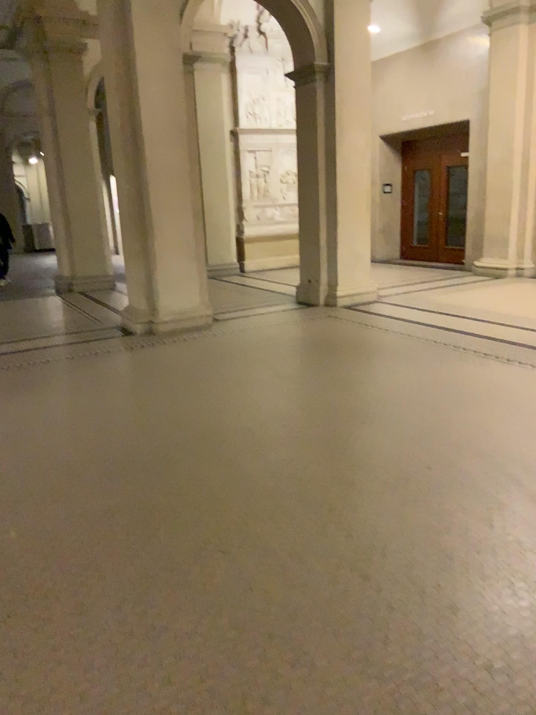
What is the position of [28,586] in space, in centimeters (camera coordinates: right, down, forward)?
(-96, 96, 240)

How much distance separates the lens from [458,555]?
246cm

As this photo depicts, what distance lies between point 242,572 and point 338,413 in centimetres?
188

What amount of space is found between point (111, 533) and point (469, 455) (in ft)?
6.54

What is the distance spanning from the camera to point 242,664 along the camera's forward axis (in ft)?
6.35

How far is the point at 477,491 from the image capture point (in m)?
2.97

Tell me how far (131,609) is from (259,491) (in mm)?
988

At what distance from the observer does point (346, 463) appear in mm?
3354

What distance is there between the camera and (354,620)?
2125 mm

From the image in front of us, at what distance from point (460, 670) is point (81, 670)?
4.01 feet

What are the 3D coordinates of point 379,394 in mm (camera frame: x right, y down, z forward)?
(854, 334, 4496)

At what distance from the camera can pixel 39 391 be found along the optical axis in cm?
488

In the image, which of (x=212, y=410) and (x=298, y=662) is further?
(x=212, y=410)

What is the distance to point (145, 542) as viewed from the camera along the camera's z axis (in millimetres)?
2662

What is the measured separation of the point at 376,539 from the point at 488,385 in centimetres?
238

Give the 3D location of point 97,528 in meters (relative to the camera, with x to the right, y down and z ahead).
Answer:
(-0.80, 0.84, 2.80)

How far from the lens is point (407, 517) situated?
277 cm

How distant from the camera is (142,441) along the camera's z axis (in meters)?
3.78

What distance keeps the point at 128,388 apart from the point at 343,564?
2862 millimetres
